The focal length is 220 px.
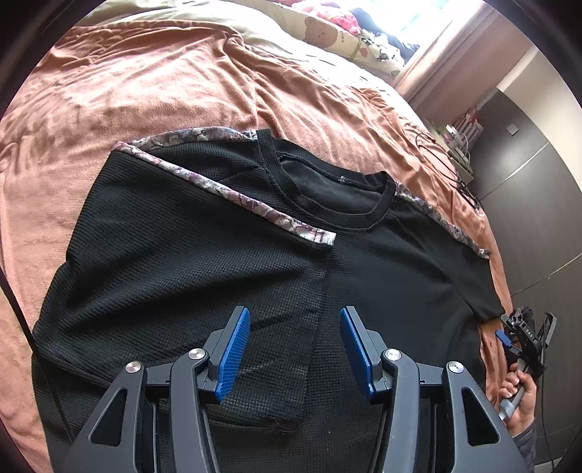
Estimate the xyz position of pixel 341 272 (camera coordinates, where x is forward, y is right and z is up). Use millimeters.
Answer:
(218, 48, -19)

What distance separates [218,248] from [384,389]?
0.503 feet

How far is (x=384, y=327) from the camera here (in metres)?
0.207

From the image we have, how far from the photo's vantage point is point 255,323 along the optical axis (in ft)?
0.527

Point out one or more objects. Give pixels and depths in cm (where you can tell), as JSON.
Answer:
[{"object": "black T-shirt", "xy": [382, 276], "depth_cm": 23.9}, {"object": "patterned pillow", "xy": [327, 32]}]

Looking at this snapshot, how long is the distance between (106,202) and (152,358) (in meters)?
0.136

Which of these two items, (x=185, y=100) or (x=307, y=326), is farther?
(x=185, y=100)

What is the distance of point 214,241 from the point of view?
0.576ft

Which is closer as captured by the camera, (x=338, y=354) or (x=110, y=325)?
(x=110, y=325)

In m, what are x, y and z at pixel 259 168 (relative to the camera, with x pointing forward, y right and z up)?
(0.214, -0.033, 0.086)

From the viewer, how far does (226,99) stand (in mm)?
255

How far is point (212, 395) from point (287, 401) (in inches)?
3.91

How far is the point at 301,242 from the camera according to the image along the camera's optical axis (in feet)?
0.685

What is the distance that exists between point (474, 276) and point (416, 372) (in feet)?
1.469

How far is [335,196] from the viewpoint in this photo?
253 mm

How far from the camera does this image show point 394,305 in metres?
0.226

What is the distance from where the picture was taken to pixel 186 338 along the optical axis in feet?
0.441

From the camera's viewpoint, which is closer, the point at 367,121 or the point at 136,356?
the point at 136,356
